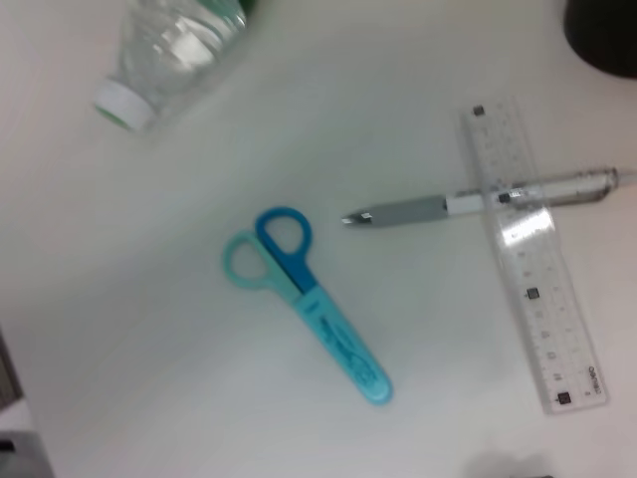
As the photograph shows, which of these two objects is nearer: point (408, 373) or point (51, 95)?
point (408, 373)

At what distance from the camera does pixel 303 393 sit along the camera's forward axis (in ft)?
0.996

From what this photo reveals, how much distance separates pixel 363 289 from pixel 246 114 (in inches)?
5.30

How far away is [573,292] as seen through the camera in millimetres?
292

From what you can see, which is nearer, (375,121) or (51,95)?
(375,121)

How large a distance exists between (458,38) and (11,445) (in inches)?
13.27

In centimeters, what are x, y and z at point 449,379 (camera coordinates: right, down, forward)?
(6.0, 6.7, 29.1)

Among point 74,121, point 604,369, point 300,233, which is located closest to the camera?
point 604,369

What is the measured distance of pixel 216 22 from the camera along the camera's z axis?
1.161 feet

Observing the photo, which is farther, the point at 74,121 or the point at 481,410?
the point at 74,121

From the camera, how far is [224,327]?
0.324m

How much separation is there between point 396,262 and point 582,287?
9.0cm

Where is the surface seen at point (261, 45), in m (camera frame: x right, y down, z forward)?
(-0.040, -0.124, 0.385)

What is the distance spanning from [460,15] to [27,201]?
0.946 feet

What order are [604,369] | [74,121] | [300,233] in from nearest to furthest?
[604,369] → [300,233] → [74,121]

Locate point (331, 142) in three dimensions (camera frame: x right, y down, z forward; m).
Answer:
(0.004, -0.056, 0.349)

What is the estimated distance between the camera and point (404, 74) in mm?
355

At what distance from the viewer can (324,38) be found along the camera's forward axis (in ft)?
1.234

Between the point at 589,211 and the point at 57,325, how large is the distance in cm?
29.4

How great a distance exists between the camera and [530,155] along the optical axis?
0.305 m

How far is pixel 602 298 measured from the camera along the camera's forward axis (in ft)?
0.949

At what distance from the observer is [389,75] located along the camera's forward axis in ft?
1.170

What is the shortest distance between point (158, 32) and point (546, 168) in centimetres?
23.0
